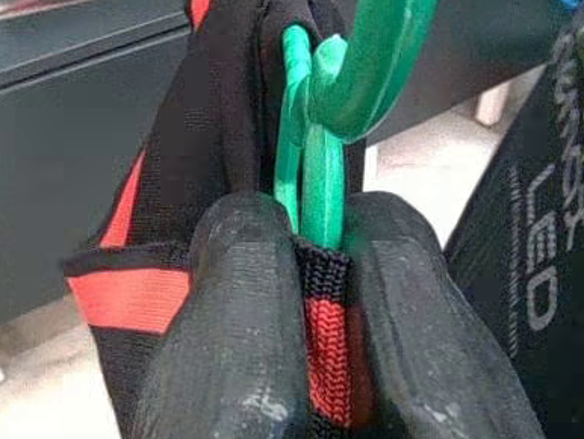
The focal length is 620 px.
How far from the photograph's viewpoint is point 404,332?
6.5cm

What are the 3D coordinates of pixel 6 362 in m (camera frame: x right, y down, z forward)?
(-0.438, 0.219, 0.935)

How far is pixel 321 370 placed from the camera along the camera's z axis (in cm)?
7.5

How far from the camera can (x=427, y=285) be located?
71mm

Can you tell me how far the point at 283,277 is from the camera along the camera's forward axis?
0.229ft

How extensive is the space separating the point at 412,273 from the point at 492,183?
0.372m

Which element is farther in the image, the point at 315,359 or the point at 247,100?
the point at 247,100

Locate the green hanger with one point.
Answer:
(378, 15)

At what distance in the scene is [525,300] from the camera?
13.80 inches

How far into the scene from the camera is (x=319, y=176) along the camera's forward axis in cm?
8.7

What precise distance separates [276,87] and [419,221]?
47 millimetres

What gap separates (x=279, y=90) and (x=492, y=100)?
1261mm

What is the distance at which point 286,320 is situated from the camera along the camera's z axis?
0.065 meters

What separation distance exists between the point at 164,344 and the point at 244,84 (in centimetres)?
7.0

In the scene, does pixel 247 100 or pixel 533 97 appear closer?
pixel 247 100

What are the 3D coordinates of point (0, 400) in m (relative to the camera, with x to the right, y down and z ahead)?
(-0.427, 0.264, 0.895)

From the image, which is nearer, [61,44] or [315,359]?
[315,359]

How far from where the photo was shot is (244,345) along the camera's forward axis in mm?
61
